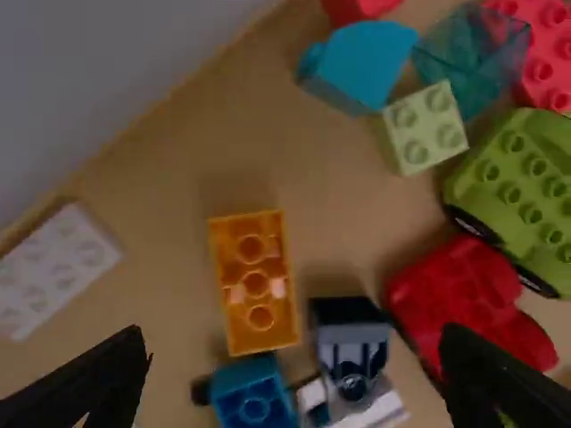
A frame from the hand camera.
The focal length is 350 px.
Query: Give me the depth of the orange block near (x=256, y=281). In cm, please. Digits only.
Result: 15.3
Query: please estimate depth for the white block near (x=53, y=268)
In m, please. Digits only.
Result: 0.155
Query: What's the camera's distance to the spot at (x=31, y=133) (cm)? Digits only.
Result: 15.1
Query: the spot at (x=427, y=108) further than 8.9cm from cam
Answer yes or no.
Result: yes
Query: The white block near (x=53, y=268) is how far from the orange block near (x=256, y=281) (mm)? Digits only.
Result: 91
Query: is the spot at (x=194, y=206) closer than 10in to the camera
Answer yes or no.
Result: yes
